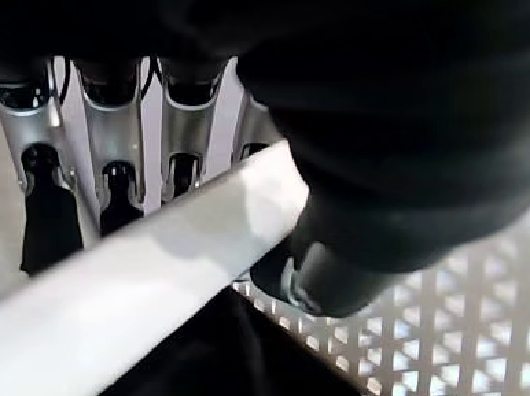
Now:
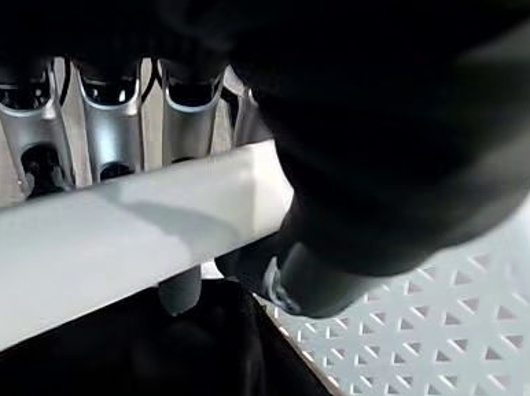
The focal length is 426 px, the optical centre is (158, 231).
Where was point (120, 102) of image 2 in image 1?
on the gripper
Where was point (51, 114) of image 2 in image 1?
on the gripper
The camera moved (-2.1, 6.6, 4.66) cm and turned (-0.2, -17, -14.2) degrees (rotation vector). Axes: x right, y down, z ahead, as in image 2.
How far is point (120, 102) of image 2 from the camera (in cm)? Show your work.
Match in image 1: it moves with the camera, so can't triangulate
Depth ~ 10.7 cm
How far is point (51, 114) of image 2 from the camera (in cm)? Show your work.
Match in image 1: it moves with the camera, so can't triangulate
Depth ~ 11.2 cm
